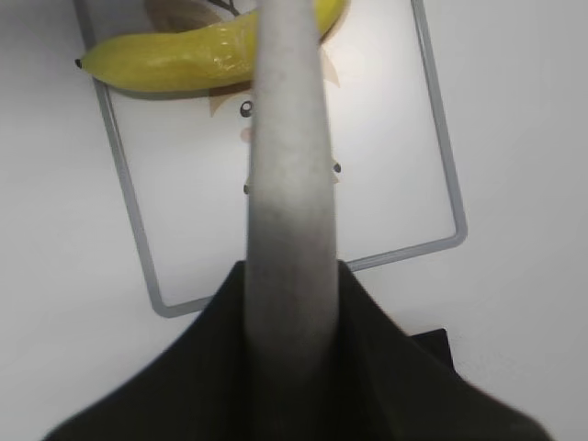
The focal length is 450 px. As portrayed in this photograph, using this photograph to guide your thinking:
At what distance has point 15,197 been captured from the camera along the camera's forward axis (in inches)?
12.25

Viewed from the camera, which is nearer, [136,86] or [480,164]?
[136,86]

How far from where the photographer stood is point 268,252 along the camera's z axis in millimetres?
90

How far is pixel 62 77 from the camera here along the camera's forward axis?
305 millimetres

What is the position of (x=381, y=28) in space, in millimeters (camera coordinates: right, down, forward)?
(56, -115, 296)

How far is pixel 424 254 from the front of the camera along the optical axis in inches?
12.17

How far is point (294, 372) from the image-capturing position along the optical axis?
0.09 meters

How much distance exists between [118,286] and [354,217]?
17.1cm

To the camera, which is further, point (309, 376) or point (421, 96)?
point (421, 96)

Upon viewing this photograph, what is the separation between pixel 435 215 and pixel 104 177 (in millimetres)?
227

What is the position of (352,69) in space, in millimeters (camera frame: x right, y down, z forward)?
(37, -89, 298)

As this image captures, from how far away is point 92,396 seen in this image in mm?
322

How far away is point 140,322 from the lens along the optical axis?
0.32 meters

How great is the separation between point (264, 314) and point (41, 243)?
28.0cm

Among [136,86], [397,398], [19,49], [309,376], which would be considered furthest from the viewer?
[19,49]

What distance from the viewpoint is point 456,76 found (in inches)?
11.84

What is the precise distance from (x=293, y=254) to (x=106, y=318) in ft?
0.90

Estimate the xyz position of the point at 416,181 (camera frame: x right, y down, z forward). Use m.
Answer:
(0.081, -0.015, 0.304)

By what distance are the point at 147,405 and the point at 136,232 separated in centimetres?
26.3

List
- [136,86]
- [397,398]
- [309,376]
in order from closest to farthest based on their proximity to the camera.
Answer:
[397,398]
[309,376]
[136,86]

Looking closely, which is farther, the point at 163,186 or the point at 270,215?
the point at 163,186

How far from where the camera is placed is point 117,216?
311 mm

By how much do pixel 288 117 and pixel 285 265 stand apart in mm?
30
